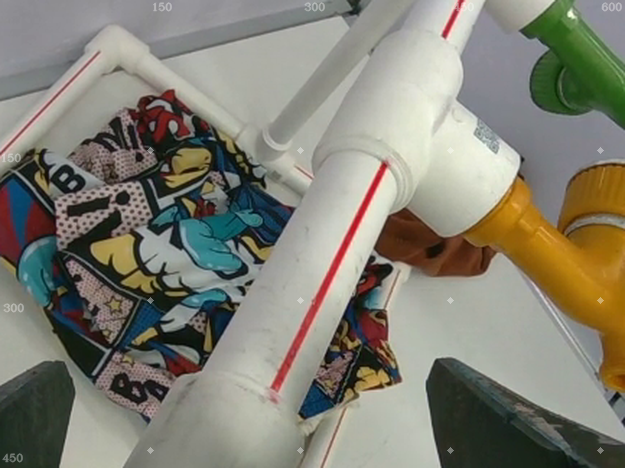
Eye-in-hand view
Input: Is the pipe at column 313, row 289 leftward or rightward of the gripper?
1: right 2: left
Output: 1
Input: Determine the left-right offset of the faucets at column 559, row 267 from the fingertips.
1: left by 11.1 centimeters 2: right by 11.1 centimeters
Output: 2
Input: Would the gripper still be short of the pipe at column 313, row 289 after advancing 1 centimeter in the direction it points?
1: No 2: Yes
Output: 2
